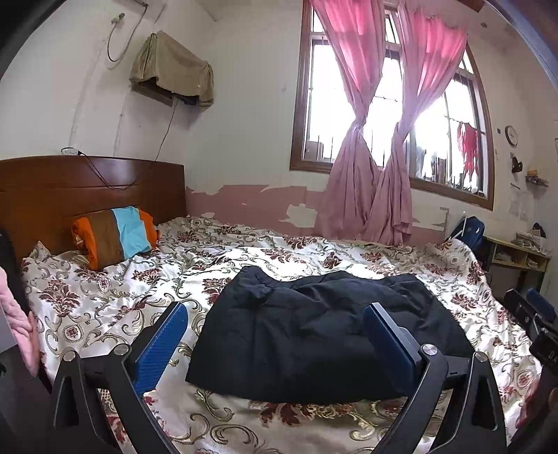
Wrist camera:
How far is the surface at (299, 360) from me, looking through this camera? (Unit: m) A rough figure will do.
approx. 0.27 meters
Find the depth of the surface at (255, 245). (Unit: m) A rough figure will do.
approx. 1.17 meters
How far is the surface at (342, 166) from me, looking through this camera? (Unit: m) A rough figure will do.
approx. 1.33 meters
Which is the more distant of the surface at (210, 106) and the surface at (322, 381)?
the surface at (210, 106)
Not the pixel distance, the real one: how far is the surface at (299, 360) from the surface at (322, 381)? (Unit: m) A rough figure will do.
approx. 0.05 meters
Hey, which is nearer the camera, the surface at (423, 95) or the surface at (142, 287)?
the surface at (142, 287)
